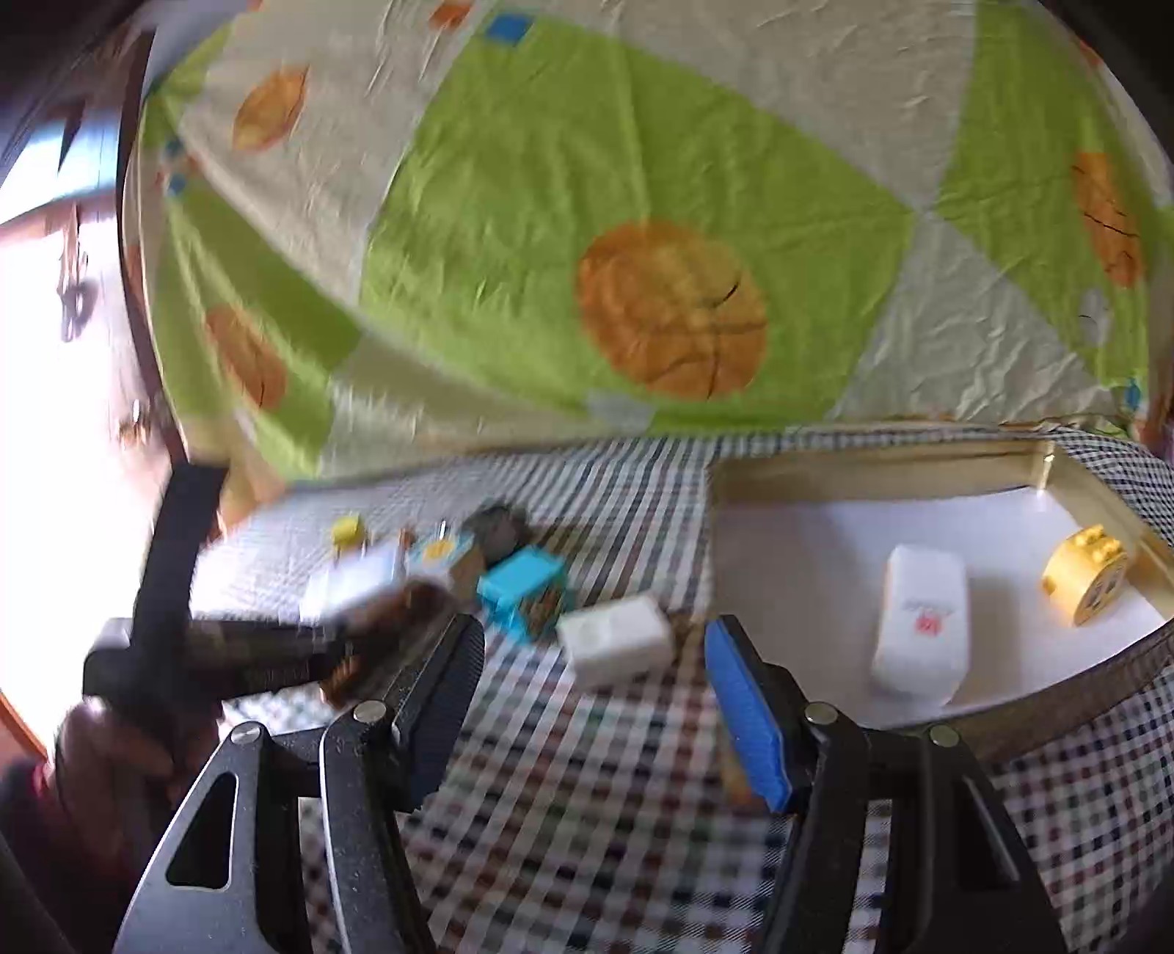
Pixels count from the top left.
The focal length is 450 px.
The white square plastic charger block at (617, 641) lies, in relation to the gold tin tray at (968, 468), on the left side of it in the image.
Vertical direction of the white square plastic charger block at (617, 641) from the gold tin tray at (968, 468) in the frame: down
